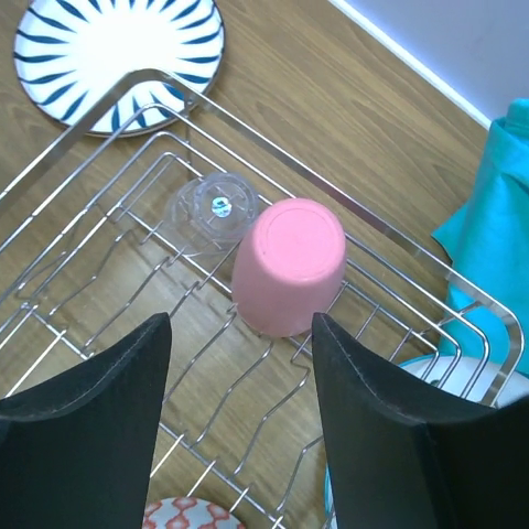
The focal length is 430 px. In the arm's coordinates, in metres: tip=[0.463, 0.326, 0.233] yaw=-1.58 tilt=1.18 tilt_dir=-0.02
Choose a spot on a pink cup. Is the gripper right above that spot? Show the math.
Pink cup: pixel (290, 261)
Going straight down, the gripper lands at: (245, 369)
Gap right in the picture ~ 0.027 m
Gap up in the picture ~ 0.048 m
Picture right, in the arm's axes = (cos(yaw), sin(yaw)) = (cos(-1.58), sin(-1.58)) = (-0.009, -1.000)
Picture up, in the arm's axes = (-sin(yaw), cos(yaw)) = (1.000, -0.009)
Move = gap right * picture right + gap up * picture up = 0.027 * (-0.009, -1.000) + 0.048 * (1.000, -0.009) = (0.048, -0.027) m
Goal = tip + move = (0.463, 0.326) + (0.048, -0.027) = (0.511, 0.299) m
Length of the move = sqrt(0.048**2 + (-0.027)**2) = 0.055 m
Lined up (within 0.02 m)? 0.055 >= 0.02, so no
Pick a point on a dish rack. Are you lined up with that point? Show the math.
Dish rack: pixel (69, 261)
Going straight down, the gripper lands at: (245, 369)
Gap right in the picture ~ -0.152 m
Gap up in the picture ~ 0.093 m
Picture right, in the arm's axes = (cos(yaw), sin(yaw)) = (cos(-1.58), sin(-1.58)) = (-0.009, -1.000)
Picture up, in the arm's axes = (-sin(yaw), cos(yaw)) = (1.000, -0.009)
Move = gap right * picture right + gap up * picture up = -0.152 * (-0.009, -1.000) + 0.093 * (1.000, -0.009) = (0.094, 0.151) m
Goal = tip + move = (0.463, 0.326) + (0.094, 0.151) = (0.557, 0.477) m
Length of the move = sqrt(0.094**2 + 0.151**2) = 0.178 m
Lined up (within 0.02 m)? 0.178 >= 0.02, so no
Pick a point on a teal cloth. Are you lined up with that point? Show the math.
Teal cloth: pixel (527, 237)
Going straight down, the gripper lands at: (245, 369)
Gap right in the picture ~ 0.175 m
Gap up in the picture ~ 0.070 m
Picture right, in the arm's axes = (cos(yaw), sin(yaw)) = (cos(-1.58), sin(-1.58)) = (-0.009, -1.000)
Picture up, in the arm's axes = (-sin(yaw), cos(yaw)) = (1.000, -0.009)
Move = gap right * picture right + gap up * picture up = 0.175 * (-0.009, -1.000) + 0.070 * (1.000, -0.009) = (0.068, -0.176) m
Goal = tip + move = (0.463, 0.326) + (0.068, -0.176) = (0.531, 0.150) m
Length of the move = sqrt(0.068**2 + (-0.176)**2) = 0.189 m
Lined up (within 0.02 m)? 0.189 >= 0.02, so no
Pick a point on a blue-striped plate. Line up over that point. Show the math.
Blue-striped plate: pixel (76, 46)
Going straight down, the gripper lands at: (245, 369)
Gap right in the picture ~ -0.166 m
Gap up in the picture ~ 0.311 m
Picture right, in the arm's axes = (cos(yaw), sin(yaw)) = (cos(-1.58), sin(-1.58)) = (-0.009, -1.000)
Picture up, in the arm's axes = (-sin(yaw), cos(yaw)) = (1.000, -0.009)
Move = gap right * picture right + gap up * picture up = -0.166 * (-0.009, -1.000) + 0.311 * (1.000, -0.009) = (0.312, 0.163) m
Goal = tip + move = (0.463, 0.326) + (0.312, 0.163) = (0.775, 0.489) m
Length of the move = sqrt(0.312**2 + 0.163**2) = 0.352 m
Lined up before the move (within 0.02 m)? 0.352 >= 0.02, so no
